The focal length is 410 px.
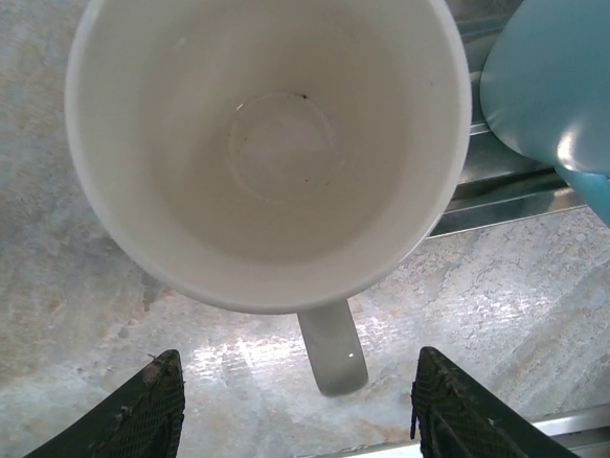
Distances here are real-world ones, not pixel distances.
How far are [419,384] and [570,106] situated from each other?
9.3 centimetres

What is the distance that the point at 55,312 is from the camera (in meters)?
0.19

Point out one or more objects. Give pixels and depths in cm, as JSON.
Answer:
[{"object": "glossy white cup", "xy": [274, 134], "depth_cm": 16.8}]

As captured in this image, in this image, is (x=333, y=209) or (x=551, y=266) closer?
(x=333, y=209)

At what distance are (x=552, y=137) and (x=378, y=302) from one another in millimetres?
98

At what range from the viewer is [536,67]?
13.2 centimetres

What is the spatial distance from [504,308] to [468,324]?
0.062ft

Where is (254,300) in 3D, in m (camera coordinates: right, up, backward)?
(-0.011, -0.016, -0.089)

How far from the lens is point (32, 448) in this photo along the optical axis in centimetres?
19.2

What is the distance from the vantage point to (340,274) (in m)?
0.09

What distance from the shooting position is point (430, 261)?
0.629 ft

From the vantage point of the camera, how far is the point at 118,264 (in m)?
0.18

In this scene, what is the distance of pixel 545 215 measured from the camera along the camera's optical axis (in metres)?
0.19

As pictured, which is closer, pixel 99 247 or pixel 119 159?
pixel 119 159

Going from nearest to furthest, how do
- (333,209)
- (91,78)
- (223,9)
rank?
(91,78) < (223,9) < (333,209)

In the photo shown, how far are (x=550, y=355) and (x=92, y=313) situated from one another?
21.9 cm

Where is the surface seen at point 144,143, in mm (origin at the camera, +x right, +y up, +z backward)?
(-42, 22, -105)

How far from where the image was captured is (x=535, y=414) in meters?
0.20
